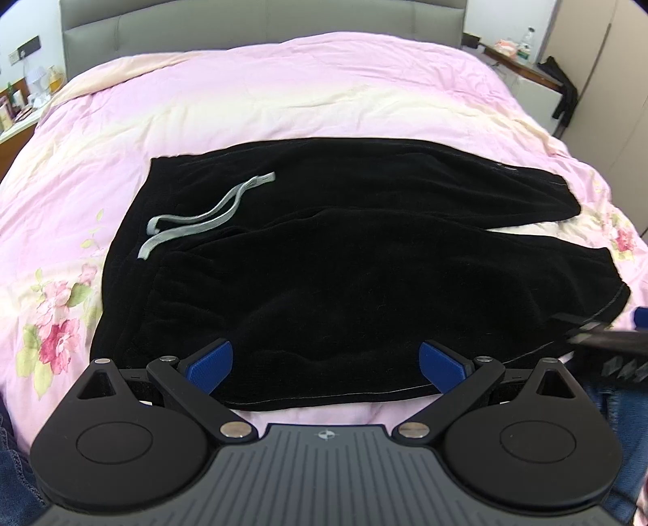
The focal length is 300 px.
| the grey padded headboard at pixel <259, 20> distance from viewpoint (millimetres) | 898 |
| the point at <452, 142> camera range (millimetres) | 618 |
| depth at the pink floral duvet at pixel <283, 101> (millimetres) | 641 |
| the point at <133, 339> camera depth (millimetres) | 268 |
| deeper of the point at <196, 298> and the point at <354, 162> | point at <354, 162> |
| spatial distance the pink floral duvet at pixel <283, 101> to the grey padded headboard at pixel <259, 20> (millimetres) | 695 |
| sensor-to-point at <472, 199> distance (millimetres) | 445 |
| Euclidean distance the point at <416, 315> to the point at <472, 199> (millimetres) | 259 |
